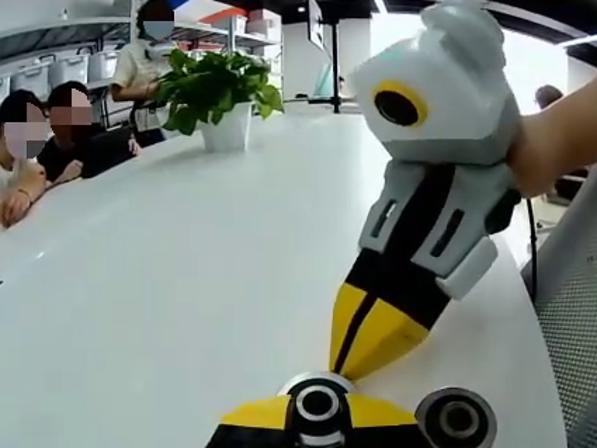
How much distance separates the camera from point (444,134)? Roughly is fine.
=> around 12 cm
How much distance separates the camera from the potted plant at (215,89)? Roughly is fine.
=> around 68 cm
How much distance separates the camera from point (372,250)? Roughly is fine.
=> around 16 cm
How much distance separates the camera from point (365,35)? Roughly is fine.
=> around 472 cm
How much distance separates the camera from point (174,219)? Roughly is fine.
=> around 36 cm
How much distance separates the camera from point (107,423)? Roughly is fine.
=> around 11 cm
